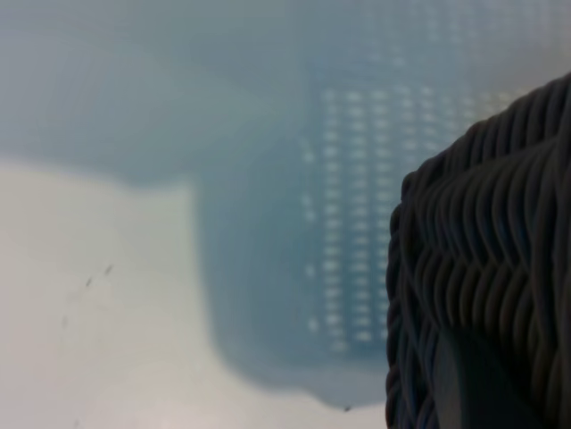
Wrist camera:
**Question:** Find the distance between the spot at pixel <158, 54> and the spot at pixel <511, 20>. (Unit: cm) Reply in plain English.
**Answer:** Approximately 14.4 cm.

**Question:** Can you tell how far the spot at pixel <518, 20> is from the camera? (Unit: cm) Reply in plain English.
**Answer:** Estimated at 19.4 cm.

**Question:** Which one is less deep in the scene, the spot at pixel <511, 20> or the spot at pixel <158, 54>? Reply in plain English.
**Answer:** Should be the spot at pixel <158, 54>.

